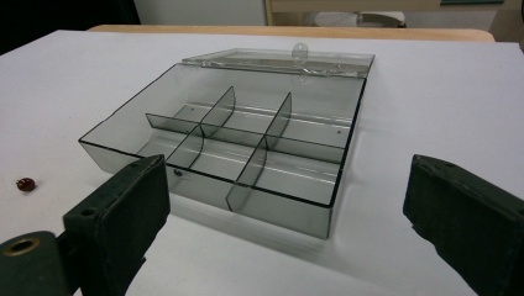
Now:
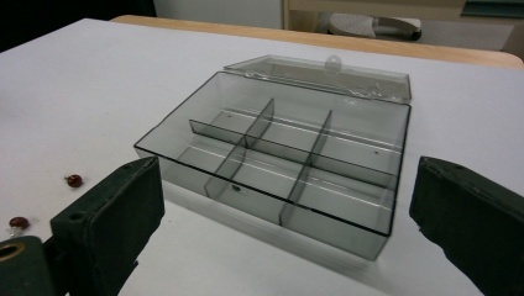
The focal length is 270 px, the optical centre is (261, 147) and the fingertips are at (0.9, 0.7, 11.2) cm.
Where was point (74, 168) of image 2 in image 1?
[26, 172]
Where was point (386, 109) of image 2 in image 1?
[342, 85]
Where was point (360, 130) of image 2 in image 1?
[321, 110]
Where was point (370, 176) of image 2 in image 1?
[326, 154]
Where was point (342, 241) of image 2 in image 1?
[295, 221]
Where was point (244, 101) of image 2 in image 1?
[206, 94]
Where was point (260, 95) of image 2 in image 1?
[220, 85]
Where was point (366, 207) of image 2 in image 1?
[324, 187]
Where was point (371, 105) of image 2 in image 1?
[327, 82]
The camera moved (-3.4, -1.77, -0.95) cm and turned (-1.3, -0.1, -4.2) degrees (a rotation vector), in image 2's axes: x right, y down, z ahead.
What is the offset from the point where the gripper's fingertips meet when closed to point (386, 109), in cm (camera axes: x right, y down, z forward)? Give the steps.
Same point in image 1: (342, 85)
Lens distortion: small
Without the rotation = (342, 85) rotated by (1.3, 0.1, 4.2) degrees = (348, 85)
Parallax in x = 348 - 386 = -38 px
Pixels from centre = 348 - 261 = 87 px
Depth = (focal length * move right - pixels from centre * move ahead) / parallax = (270 * (-3.4) - 87 * (-0.95)) / (-38) = (-918 - (-82.65)) / (-38) = -835.35 / (-38) = 22.0 cm
Right of the camera = (x - centre x) * depth / focal length = (386 - 261) * 22.0 / 270 = 10.2 cm
Down from the camera = (y - centre y) * depth / focal length = (109 - 147) * 22.0 / 270 = -3.1 cm
Offset = (right, down, depth) - fingertips = (10.2, -3.1, 22.0) - (0.9, 0.7, 11.2) = (9.3, -3.8, 10.8) cm
Between the fingers? no
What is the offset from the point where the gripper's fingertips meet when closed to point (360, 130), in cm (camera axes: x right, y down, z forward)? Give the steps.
Same point in image 1: (321, 110)
Lens distortion: small
Without the rotation = (321, 110) rotated by (1.3, 0.1, 4.2) degrees = (324, 108)
Parallax in x = 324 - 360 = -36 px
Pixels from centre = 324 - 261 = 63 px
Depth = (focal length * move right - pixels from centre * move ahead) / parallax = (270 * (-3.4) - 63 * (-0.95)) / (-36) = (-918 - (-59.85)) / (-36) = -858.15 / (-36) = 23.8 cm
Right of the camera = (x - centre x) * depth / focal length = (360 - 261) * 23.8 / 270 = 8.7 cm
Down from the camera = (y - centre y) * depth / focal length = (130 - 147) * 23.8 / 270 = -1.5 cm
Offset = (right, down, depth) - fingertips = (8.7, -1.5, 23.8) - (0.9, 0.7, 11.2) = (7.8, -2.2, 12.6) cm
Between the fingers? no
